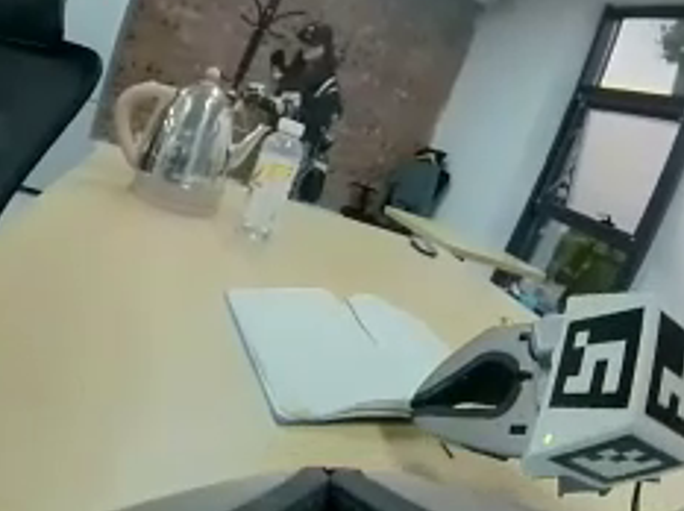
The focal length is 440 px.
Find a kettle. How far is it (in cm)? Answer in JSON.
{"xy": [186, 151], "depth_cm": 68.7}
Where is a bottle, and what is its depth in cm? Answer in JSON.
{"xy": [280, 157], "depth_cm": 67.5}
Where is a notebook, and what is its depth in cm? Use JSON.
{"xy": [330, 356], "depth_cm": 42.5}
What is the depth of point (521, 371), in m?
0.271
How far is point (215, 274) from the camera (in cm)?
52.6
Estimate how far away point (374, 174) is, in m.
3.765
